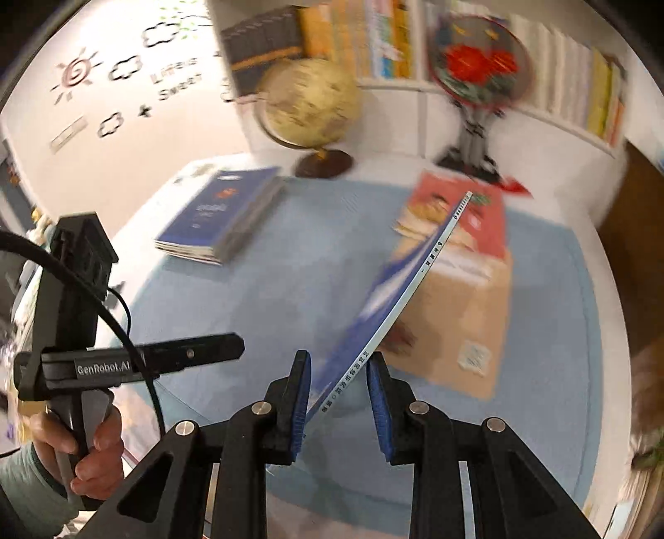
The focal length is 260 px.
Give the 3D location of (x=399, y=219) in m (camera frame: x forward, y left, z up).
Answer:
(0.375, -0.099, 0.113)

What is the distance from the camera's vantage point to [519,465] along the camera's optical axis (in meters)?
0.04

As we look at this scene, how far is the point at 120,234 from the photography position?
22.12 inches

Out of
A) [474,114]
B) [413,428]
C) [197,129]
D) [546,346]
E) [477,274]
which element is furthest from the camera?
[197,129]

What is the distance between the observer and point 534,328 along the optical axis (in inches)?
9.49

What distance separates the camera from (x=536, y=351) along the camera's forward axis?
0.743 feet

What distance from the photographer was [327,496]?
18.4 centimetres

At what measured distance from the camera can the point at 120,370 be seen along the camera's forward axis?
0.09 metres

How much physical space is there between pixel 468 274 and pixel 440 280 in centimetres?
4.1

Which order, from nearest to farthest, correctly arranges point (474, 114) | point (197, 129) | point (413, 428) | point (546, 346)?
point (413, 428)
point (546, 346)
point (474, 114)
point (197, 129)

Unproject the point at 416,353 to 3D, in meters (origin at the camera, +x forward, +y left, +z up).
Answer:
(0.255, -0.086, -0.063)

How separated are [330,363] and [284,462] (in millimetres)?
202

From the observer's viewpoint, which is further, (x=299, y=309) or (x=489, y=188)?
(x=489, y=188)

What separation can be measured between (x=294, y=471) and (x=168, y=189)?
33.39 inches

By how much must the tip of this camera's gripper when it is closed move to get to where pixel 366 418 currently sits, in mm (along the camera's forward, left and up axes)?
(96, -29, -85)

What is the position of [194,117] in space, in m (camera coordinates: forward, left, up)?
(1.336, 1.022, 1.277)

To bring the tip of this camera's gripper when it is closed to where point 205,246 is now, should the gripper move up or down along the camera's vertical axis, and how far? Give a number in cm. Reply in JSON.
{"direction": "up", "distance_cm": 10.5}

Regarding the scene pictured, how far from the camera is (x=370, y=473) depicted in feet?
0.64

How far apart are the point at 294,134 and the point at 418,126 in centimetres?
27.6

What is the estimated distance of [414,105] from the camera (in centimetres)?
41.7

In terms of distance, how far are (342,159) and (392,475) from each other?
559 mm

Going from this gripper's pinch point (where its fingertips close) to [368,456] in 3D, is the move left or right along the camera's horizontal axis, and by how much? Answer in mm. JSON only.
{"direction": "right", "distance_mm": 30}

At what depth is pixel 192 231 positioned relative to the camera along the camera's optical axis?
367 millimetres

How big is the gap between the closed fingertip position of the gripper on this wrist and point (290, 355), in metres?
0.16

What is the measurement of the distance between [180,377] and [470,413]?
1.107 ft

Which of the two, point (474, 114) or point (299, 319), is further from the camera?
point (474, 114)

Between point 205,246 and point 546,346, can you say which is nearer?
point 546,346
